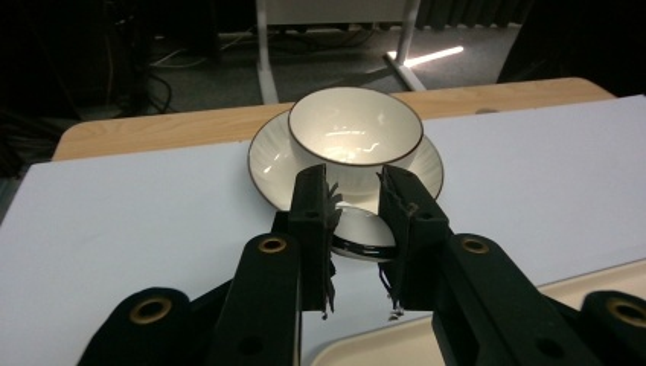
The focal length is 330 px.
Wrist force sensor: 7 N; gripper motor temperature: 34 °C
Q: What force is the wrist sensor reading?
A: The wrist force sensor reads 7 N.
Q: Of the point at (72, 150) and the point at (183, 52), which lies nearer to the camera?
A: It's the point at (72, 150).
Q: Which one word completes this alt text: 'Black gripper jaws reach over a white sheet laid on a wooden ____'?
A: Table
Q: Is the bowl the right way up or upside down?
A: Right way up
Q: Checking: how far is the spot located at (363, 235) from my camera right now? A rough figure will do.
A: About 9 centimeters from the camera.
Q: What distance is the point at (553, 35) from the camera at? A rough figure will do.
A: Roughly 124 centimeters.
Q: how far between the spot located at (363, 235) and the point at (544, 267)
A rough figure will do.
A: It's about 26 centimeters.
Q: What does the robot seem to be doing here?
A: Handling a small object near tableware
